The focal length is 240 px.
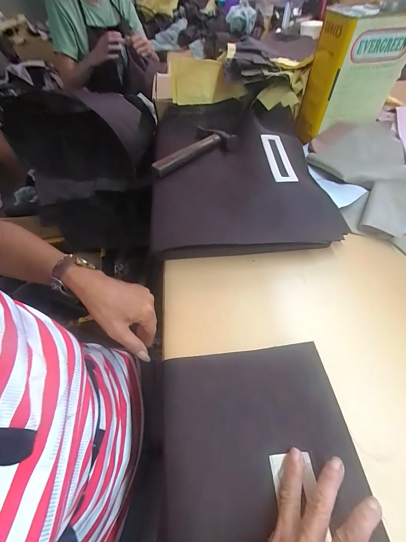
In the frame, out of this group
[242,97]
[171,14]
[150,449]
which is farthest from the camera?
[171,14]

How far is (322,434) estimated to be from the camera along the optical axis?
25.4cm

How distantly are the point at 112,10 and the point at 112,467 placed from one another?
5.081 feet

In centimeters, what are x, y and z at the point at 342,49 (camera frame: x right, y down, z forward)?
(26.8, -42.4, 45.4)

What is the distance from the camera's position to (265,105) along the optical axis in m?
0.591

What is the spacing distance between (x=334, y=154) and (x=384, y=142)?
98 mm

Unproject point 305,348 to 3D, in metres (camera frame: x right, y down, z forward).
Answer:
(0.132, 0.101, 0.306)

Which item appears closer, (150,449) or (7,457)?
(7,457)

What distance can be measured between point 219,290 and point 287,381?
15.2cm

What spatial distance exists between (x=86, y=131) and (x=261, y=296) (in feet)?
2.183

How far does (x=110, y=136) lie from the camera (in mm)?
624

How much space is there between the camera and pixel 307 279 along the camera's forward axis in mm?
372

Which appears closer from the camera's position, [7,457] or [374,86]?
[7,457]

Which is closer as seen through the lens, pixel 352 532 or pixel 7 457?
pixel 7 457

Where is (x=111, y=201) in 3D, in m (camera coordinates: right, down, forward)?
(-0.278, -0.210, 0.717)

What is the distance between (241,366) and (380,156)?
54.2 centimetres

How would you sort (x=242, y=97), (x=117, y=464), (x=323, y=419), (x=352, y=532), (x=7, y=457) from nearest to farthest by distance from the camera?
(x=7, y=457) < (x=352, y=532) < (x=323, y=419) < (x=117, y=464) < (x=242, y=97)

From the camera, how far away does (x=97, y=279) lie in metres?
0.296

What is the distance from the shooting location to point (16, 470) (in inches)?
6.05

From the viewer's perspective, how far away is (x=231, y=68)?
1.894 ft

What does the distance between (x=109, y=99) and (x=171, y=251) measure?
1.651 ft

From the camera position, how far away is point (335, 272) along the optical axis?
14.94 inches

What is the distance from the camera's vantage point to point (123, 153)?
634mm
